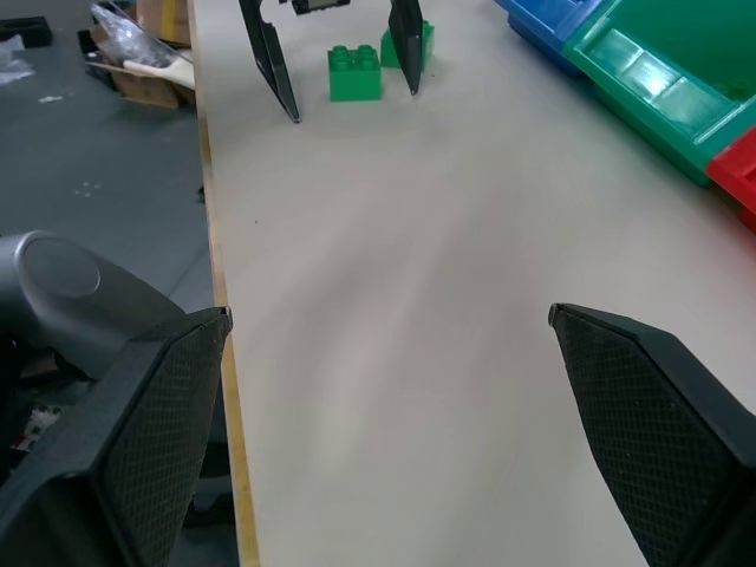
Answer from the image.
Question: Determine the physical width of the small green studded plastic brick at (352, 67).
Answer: 3.0 centimetres

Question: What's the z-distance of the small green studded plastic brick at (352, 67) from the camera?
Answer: 27.6 centimetres

